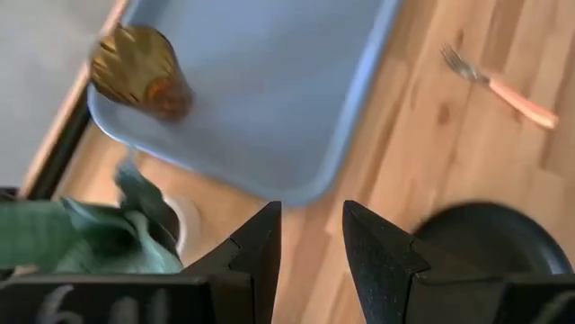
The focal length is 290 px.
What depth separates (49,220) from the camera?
0.217m

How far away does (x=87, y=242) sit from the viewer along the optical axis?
0.738 ft

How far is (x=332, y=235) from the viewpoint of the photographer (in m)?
0.404

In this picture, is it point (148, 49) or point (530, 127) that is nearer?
point (148, 49)

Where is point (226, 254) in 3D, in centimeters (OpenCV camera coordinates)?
(-1.4, 2.0, 6.5)

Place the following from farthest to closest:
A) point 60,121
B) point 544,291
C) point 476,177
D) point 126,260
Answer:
point 476,177
point 60,121
point 126,260
point 544,291

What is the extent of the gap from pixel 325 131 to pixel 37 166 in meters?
0.391

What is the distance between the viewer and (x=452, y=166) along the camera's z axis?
0.426 metres

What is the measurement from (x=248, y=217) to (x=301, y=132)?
0.460 feet

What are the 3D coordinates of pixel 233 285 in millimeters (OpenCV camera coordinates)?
(-9, 18, 44)

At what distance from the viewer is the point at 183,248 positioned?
0.332 metres

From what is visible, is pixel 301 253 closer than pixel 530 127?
Yes

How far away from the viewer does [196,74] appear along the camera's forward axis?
42.1cm

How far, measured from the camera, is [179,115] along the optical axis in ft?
1.320

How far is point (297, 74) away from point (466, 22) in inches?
11.24

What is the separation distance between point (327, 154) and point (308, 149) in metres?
0.027

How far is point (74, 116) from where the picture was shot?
1.287ft
